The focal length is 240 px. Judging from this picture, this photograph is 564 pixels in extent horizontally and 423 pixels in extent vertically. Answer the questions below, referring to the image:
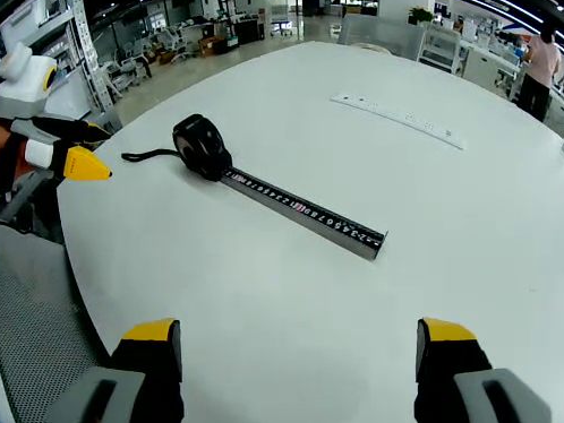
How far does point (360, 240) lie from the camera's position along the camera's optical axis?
235mm

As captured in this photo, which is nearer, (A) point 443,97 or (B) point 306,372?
(B) point 306,372

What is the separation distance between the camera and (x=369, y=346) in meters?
0.181

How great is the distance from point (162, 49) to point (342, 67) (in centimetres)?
544.1

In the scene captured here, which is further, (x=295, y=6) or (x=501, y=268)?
(x=295, y=6)

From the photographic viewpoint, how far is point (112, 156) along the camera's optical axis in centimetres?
44.0

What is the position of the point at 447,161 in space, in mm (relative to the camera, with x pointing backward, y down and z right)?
(-324, -85, 274)

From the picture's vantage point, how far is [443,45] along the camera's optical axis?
5.899 feet

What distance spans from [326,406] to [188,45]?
5767 millimetres

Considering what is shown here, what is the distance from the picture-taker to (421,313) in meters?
0.191

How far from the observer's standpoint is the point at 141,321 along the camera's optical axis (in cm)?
21.3

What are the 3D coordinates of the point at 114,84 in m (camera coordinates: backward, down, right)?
(-3.239, -2.365, -3.218)

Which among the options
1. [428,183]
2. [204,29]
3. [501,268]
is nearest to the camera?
[501,268]

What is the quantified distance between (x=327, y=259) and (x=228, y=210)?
0.138m

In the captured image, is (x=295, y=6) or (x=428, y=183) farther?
(x=295, y=6)

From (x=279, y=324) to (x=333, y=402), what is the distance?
0.090 meters

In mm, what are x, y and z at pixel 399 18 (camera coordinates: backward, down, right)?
(-3352, -4085, 2350)

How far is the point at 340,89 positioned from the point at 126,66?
489.7 cm

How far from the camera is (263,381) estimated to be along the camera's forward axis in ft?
0.564

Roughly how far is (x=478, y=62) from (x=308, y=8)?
498.8 centimetres

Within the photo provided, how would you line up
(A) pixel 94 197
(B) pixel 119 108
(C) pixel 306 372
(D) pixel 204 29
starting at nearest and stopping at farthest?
(C) pixel 306 372, (A) pixel 94 197, (B) pixel 119 108, (D) pixel 204 29

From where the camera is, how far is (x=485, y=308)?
176 mm

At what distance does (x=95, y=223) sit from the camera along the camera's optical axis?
31.4 centimetres
